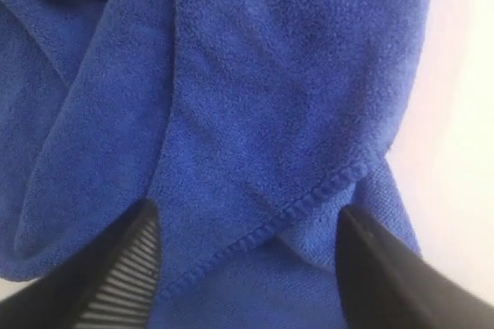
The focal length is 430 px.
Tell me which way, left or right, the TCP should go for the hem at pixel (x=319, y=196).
I'm going with right.
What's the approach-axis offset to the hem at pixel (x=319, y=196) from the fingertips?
About 34 mm along the axis.
